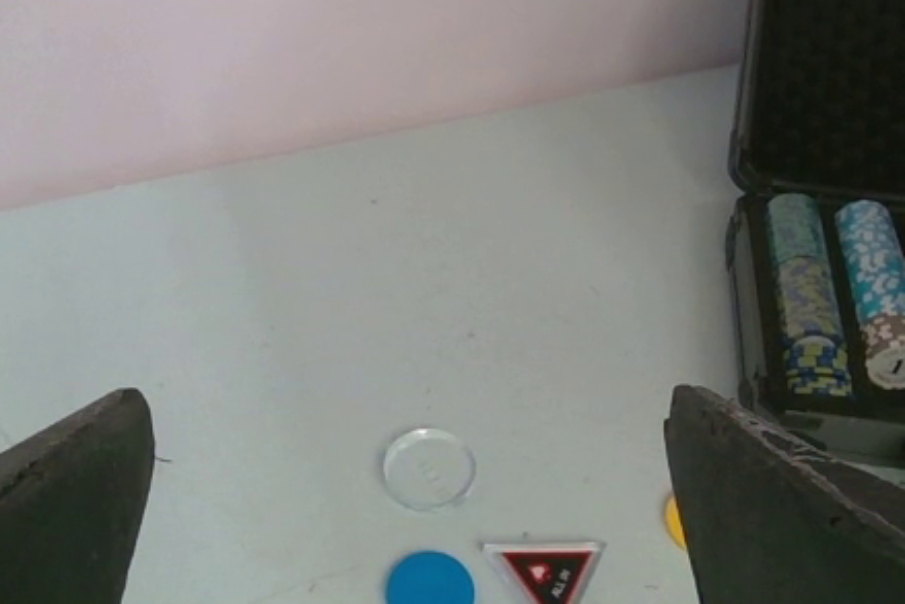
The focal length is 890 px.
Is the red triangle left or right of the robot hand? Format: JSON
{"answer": "right"}

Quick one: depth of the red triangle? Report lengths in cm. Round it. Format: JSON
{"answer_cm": 50}

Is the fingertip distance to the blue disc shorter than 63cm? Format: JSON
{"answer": true}

